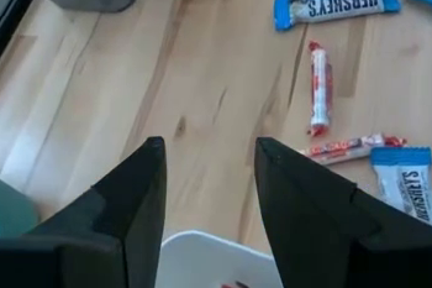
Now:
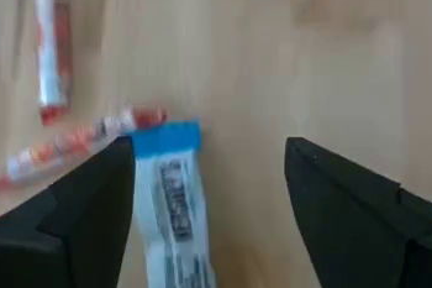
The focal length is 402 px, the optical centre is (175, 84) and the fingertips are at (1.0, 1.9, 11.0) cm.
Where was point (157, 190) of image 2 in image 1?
[401, 185]
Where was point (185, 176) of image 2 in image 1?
[422, 181]
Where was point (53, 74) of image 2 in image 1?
[324, 106]
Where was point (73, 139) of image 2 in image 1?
[336, 146]
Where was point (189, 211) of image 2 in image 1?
[425, 203]
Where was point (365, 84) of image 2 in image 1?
out of view
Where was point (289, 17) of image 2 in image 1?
out of view
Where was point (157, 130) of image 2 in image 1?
[400, 148]
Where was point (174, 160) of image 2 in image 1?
[413, 169]
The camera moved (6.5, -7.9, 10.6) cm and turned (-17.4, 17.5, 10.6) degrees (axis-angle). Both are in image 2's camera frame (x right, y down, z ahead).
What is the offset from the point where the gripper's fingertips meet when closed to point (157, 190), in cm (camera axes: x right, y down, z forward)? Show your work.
Match in image 1: (401, 185)
Lens distortion: small
Corrected for the turn = (401, 185) rotated by (17.4, -17.5, -10.6) degrees = (259, 29)
Disparity in y = 29 - 190 = -161 px
Pixels from centre = 29 - 84 = -55 px
Depth = (focal length · move down - pixels from centre · move ahead) / disparity = (402 · (-7.9) - (-55) · 10.6) / (-161) = (-3175.8 - (-583)) / (-161) = -2592.8 / (-161) = 16.1 cm
Right of the camera = (x - centre x) · depth / focal length = (157 - 175) · 16.1 / 402 = -0.7 cm
Down from the camera = (y - centre y) · depth / focal length = (190 - 84) · 16.1 / 402 = 4.2 cm
From the fingertips = (right, down, depth) - fingertips = (-0.7, 4.2, 16.1) - (1.0, 1.9, 11.0) = (-1.7, 2.3, 5.1) cm
Between the fingers? no
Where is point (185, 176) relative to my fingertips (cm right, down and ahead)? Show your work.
Match in image 1: (422, 181)
Lens distortion: small
Corrected for the turn = (422, 181) rotated by (17.4, -17.5, -10.6) degrees = (275, 22)
Disparity in y = 22 - 176 = -154 px
Pixels from centre = 22 - 84 = -62 px
Depth = (focal length · move down - pixels from centre · move ahead) / disparity = (402 · (-7.9) - (-62) · 10.6) / (-154) = (-3175.8 - (-657.2)) / (-154) = -2518.6 / (-154) = 16.4 cm
Right of the camera = (x - centre x) · depth / focal length = (185 - 175) · 16.4 / 402 = 0.4 cm
Down from the camera = (y - centre y) · depth / focal length = (176 - 84) · 16.4 / 402 = 3.8 cm
From the fingertips = (right, down, depth) - fingertips = (0.4, 3.8, 16.4) - (1.0, 1.9, 11.0) = (-0.6, 1.9, 5.4) cm
Between the fingers? no
